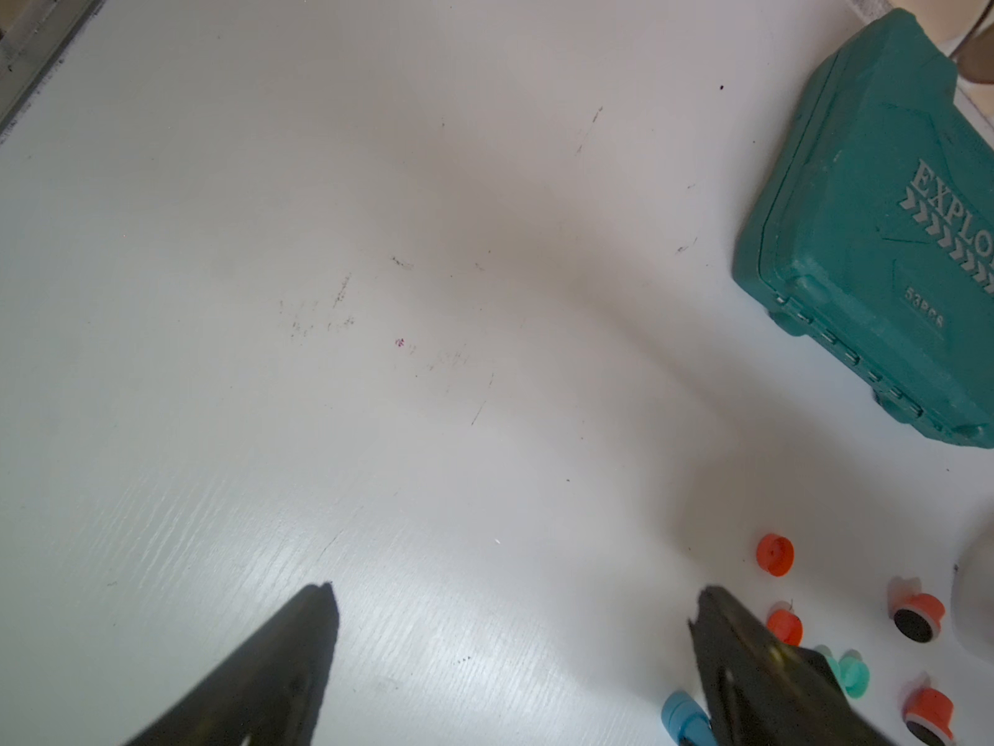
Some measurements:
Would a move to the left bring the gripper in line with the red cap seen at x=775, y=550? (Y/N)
N

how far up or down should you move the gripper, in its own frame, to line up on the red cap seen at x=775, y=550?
Go 6.1 inches down.

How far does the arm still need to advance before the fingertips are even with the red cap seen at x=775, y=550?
Roughly 6.0 inches ahead of the tips.

